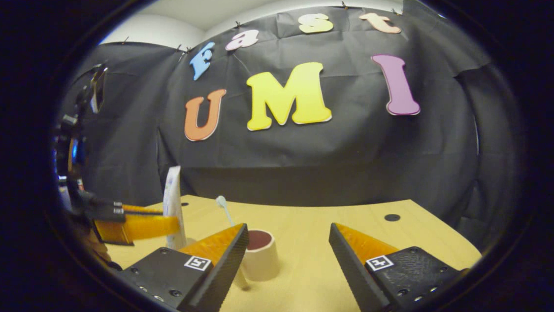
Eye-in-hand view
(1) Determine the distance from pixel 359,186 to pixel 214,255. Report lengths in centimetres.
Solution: about 52.7 cm
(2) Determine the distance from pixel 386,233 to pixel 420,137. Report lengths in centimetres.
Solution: about 38.8 cm
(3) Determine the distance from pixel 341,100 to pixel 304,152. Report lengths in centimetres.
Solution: about 25.4 cm
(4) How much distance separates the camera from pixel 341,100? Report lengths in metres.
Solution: about 0.500 m
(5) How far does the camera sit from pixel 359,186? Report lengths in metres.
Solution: about 0.489 m
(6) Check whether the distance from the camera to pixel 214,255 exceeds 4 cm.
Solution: yes
